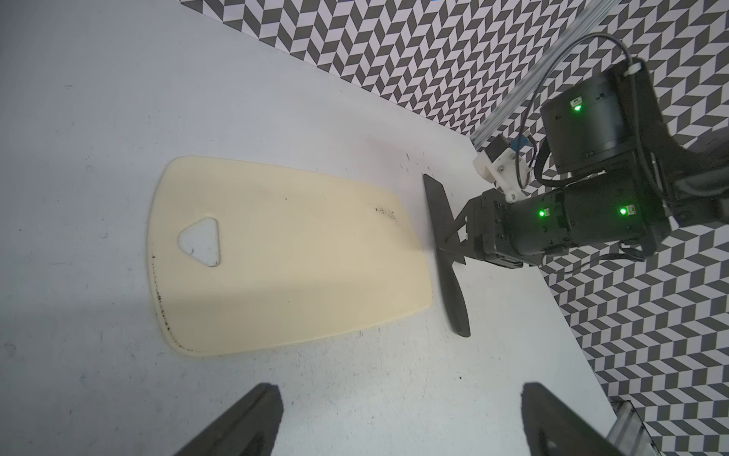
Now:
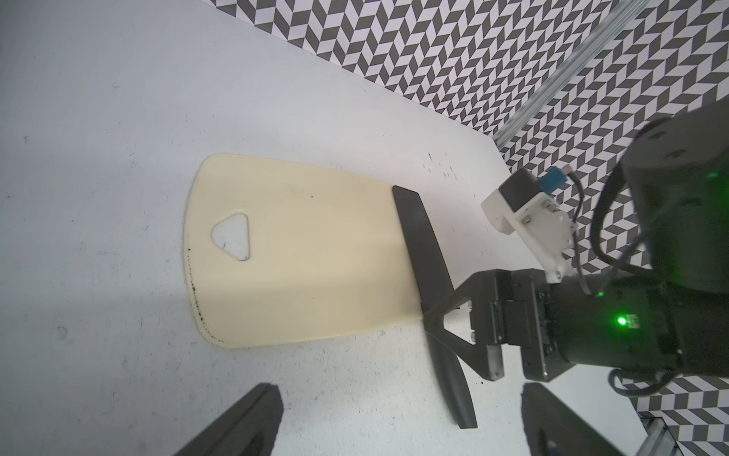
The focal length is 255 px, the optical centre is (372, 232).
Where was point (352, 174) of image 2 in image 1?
[328, 176]
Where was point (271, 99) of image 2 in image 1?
[244, 100]
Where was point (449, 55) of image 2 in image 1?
[424, 56]
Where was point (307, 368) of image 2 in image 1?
[283, 372]
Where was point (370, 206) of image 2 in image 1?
[347, 207]
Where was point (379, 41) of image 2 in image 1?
[354, 41]
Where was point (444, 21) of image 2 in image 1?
[418, 22]
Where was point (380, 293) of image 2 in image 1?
[358, 294]
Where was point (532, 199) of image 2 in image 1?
moved
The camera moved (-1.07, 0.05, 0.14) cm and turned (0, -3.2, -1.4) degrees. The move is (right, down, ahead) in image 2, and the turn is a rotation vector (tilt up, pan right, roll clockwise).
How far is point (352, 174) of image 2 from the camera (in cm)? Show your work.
In image 1: (328, 176)
Lens distortion: small
Corrected for the turn = (328, 176) rotated by (0, 3.2, 1.4) degrees = (344, 176)
Parallax in x = 344 - 352 = -8 px, too small to triangulate
Depth ~ 37.1 cm
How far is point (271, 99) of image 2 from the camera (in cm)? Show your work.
In image 1: (244, 100)
Lens distortion: small, but non-square pixels can throw off triangulation
Depth ~ 36.3 cm
